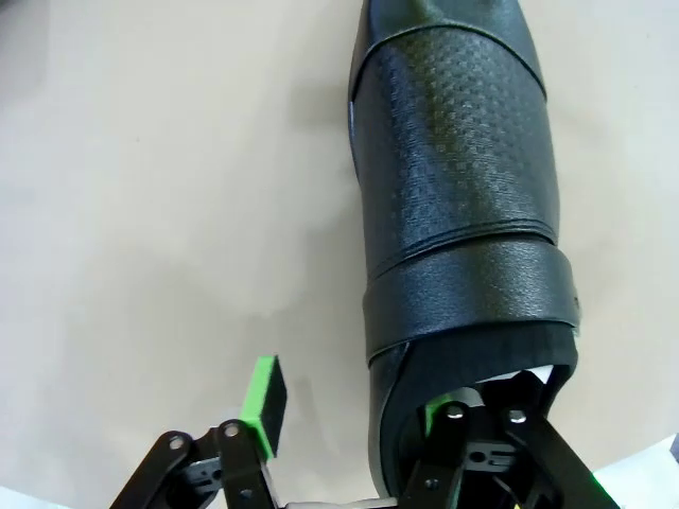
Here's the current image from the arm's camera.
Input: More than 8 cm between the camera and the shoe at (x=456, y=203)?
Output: yes
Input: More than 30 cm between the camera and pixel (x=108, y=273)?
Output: no
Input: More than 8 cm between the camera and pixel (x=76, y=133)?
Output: yes
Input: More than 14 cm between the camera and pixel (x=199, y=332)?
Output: yes
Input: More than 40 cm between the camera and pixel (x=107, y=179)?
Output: no
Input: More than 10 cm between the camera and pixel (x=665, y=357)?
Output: yes
